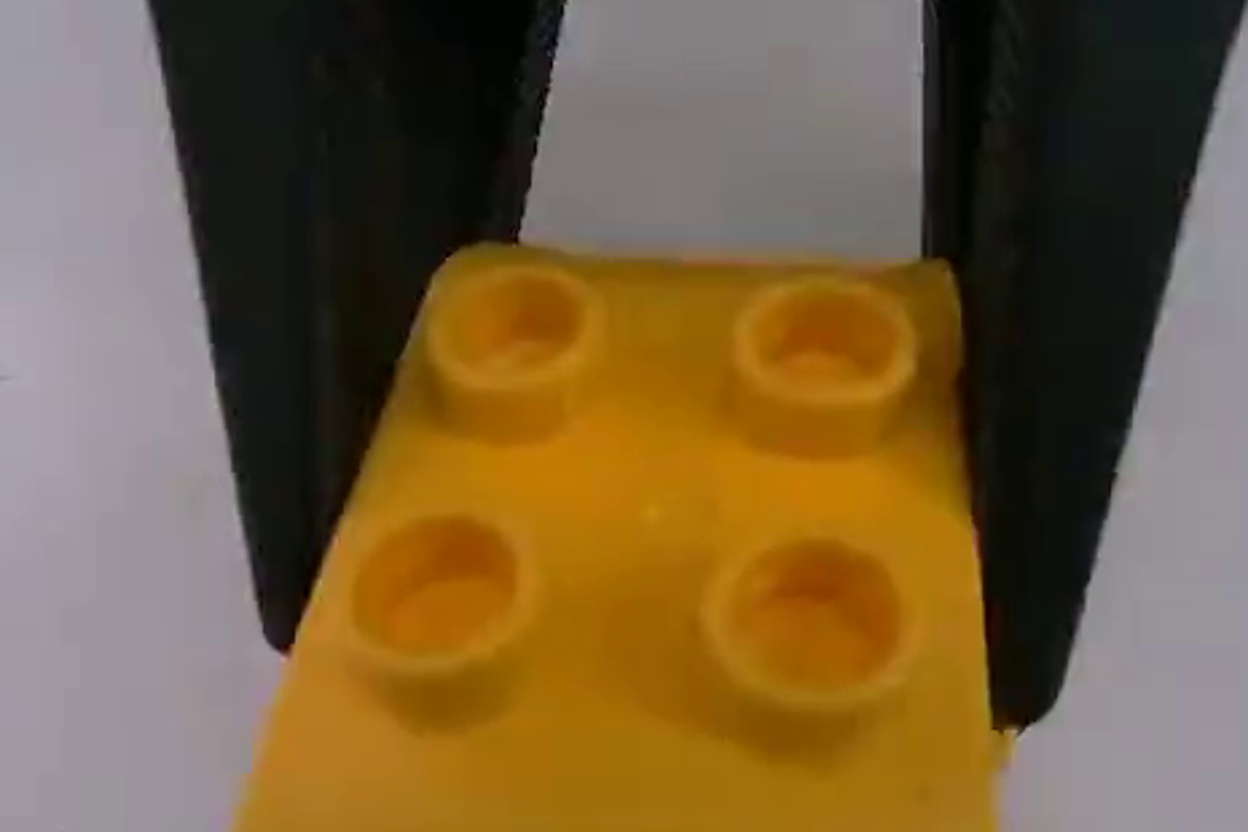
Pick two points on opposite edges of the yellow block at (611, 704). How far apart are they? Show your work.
Real size ≈ 3.4 cm
Edge pixels: (280, 702), (986, 708)
Size in pixels = √((986 − 280)² + (708 − 702)²) = 706 px
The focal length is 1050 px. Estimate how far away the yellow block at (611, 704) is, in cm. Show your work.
Distance from the camera = focal length × real size ÷ size in pixels = 1050 × 3.4 ÷ 706 = 5.1 cm
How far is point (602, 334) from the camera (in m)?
0.062
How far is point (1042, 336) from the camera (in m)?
0.053
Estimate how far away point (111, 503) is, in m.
0.129
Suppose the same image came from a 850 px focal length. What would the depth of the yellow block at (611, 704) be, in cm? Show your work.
Distance from the camera = focal length × real size ÷ size in pixels = 850 × 3.4 ÷ 706 = 4.1 cm
